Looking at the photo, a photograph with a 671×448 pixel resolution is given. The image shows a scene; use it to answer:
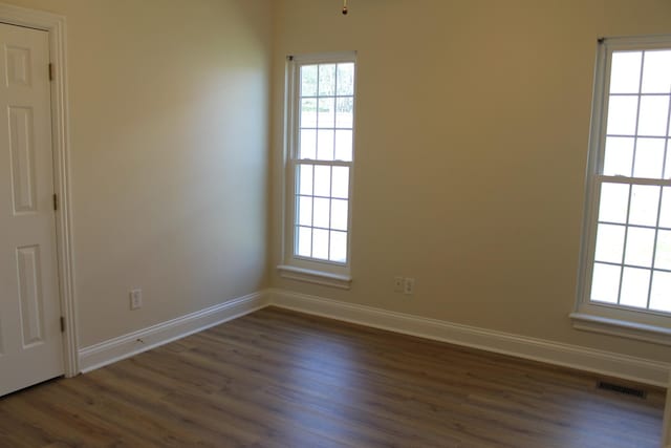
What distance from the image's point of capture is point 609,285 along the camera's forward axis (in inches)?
146

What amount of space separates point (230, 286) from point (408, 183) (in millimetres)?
1742

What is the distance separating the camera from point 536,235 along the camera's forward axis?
3844 mm

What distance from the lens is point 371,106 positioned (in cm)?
438

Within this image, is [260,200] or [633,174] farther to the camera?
[260,200]

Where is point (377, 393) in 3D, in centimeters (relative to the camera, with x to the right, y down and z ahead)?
(26, 103, 329)

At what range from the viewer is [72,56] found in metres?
3.24

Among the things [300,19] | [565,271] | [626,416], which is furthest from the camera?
[300,19]

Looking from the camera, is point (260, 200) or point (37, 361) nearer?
point (37, 361)

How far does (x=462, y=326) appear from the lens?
417 cm

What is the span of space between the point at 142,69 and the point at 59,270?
55.8 inches

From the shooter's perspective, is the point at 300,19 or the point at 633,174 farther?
the point at 300,19

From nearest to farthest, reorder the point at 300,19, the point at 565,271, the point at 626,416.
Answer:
the point at 626,416
the point at 565,271
the point at 300,19

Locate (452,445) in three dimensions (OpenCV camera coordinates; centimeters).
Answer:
(59, 111, 274)

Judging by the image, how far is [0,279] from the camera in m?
3.02

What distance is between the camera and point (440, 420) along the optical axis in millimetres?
2990

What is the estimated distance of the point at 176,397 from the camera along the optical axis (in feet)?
10.5

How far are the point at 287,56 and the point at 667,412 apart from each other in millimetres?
3840

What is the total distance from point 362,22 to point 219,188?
175cm

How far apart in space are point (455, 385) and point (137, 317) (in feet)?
7.25

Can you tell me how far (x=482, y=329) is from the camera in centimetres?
410

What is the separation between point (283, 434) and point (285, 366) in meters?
0.87

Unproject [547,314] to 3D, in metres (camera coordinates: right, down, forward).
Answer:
(1.50, 0.64, 3.86)
